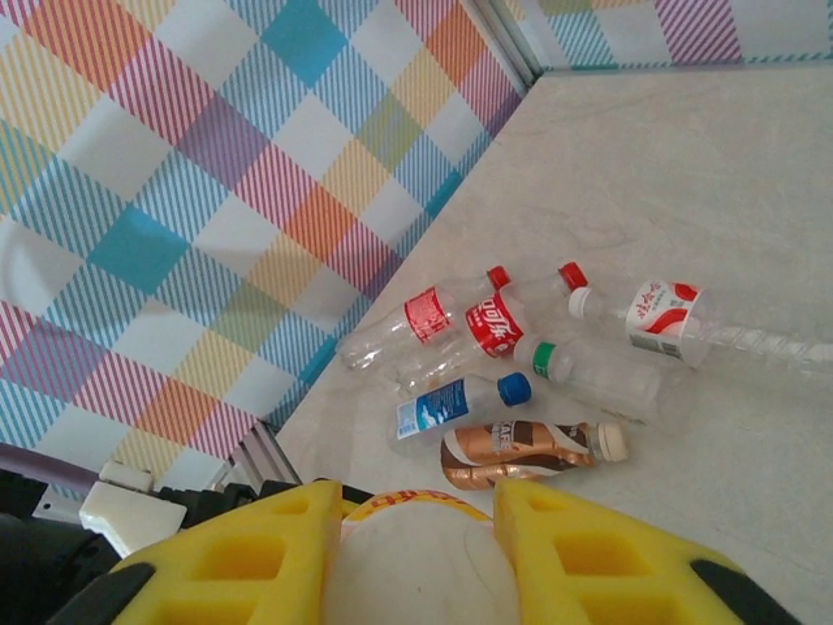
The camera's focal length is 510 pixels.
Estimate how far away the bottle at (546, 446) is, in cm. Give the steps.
Real size ≈ 16.2 cm
Edges: (442, 463), (623, 435)
Size in the image = √((623 - 442)² + (463 - 435)²) = 183 px
Distance from the camera = focal length · real size / size in the image = 510 · 16.2 / 183 = 45.1 cm
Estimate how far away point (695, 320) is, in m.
0.400
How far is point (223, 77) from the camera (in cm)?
63.0
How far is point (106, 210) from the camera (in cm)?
61.1
